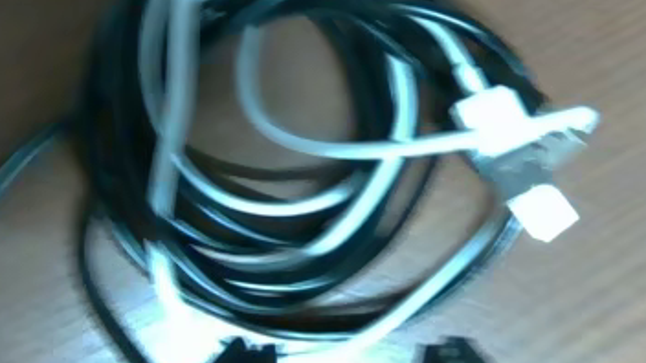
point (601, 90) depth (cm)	18.7
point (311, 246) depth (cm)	15.6
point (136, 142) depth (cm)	13.5
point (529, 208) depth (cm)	16.3
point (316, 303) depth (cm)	16.9
